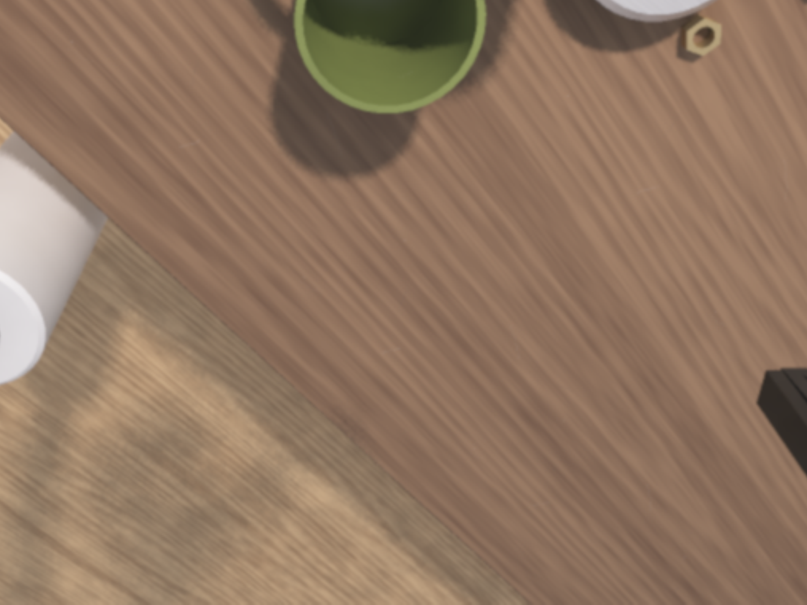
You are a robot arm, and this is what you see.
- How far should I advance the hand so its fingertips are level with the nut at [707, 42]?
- 299 mm
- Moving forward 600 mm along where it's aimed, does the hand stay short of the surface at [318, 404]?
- no
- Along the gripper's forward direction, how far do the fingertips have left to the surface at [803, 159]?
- 308 mm
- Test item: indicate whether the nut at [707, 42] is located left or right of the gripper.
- right
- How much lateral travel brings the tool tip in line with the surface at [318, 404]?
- left by 21 mm
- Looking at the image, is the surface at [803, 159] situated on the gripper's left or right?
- right
